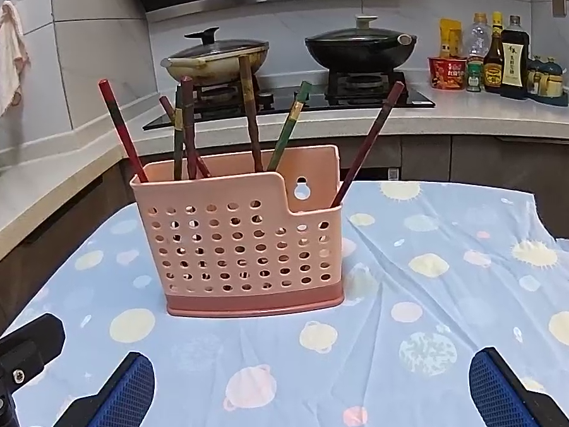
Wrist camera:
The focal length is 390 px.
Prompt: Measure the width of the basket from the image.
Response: about 0.178 m

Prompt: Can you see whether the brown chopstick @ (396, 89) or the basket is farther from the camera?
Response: the basket

